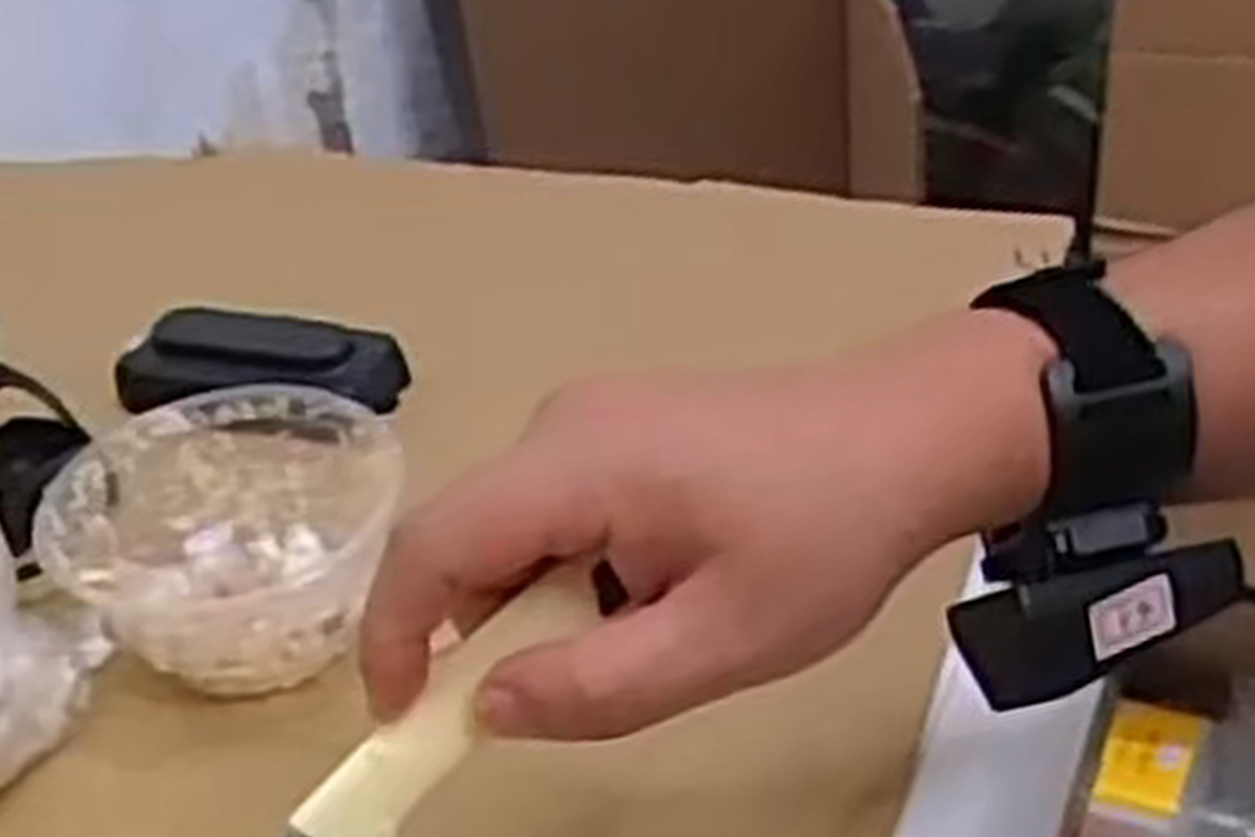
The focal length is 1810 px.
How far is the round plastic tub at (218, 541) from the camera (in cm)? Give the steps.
Edges: (33, 529), (391, 529)
True span ≈ 11.5 cm
Span in the image = 391 − 33 = 358 px
Distance = focal length × true span ÷ span in the image = 1810 × 11.5 ÷ 358 = 58.1 cm
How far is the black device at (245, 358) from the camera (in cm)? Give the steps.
Edges: (114, 365), (409, 365)
True span ≈ 11.0 cm
Span in the image = 409 − 114 = 295 px
Distance = focal length × true span ÷ span in the image = 1810 × 11.0 ÷ 295 = 67.5 cm
